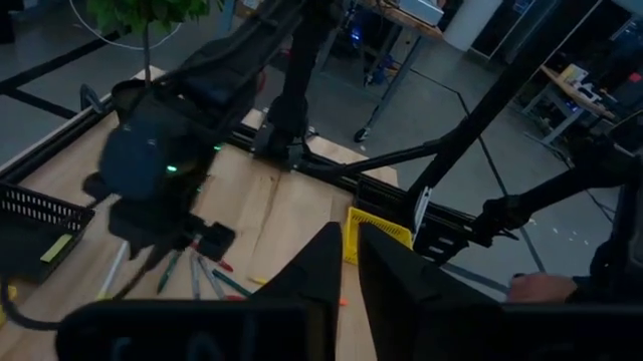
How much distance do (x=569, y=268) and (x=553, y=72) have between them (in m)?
3.52

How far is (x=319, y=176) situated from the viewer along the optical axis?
0.82 metres

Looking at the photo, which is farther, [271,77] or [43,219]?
[271,77]

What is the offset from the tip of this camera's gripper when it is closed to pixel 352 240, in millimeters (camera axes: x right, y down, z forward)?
(50, 100, 576)

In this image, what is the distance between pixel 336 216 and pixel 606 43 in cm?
582.7

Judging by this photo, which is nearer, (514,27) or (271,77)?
(271,77)

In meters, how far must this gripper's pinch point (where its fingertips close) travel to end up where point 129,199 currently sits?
0.28

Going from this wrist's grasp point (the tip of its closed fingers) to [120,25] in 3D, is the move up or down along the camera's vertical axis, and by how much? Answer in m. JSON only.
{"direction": "up", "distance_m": 0.241}

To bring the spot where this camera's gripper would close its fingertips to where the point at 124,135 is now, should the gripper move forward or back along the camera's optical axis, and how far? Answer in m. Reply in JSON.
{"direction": "forward", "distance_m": 0.172}

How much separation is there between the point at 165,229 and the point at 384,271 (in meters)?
0.32

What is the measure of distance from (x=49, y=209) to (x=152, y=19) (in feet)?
1.02

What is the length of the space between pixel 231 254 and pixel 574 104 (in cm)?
560.8

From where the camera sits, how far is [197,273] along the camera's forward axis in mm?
526

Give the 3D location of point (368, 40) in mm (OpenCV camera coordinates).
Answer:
(473, -1519, 3437)

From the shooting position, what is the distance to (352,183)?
839 mm

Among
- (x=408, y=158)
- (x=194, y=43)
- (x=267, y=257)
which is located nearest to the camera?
(x=267, y=257)

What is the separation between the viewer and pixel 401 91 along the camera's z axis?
399.1cm

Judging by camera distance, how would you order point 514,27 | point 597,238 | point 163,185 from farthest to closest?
point 514,27 > point 597,238 > point 163,185

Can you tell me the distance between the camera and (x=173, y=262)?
0.52 metres

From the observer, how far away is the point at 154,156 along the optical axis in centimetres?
28.5

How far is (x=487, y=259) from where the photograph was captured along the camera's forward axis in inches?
91.57

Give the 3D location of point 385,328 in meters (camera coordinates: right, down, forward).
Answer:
(0.014, 0.034, 0.076)

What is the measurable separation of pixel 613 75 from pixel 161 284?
6.10 metres

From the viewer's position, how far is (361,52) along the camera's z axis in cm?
341.8

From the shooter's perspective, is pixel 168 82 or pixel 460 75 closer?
pixel 168 82

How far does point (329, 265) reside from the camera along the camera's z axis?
0.240ft

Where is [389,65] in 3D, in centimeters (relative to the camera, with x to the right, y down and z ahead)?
(72.2, -129.8, 356.5)
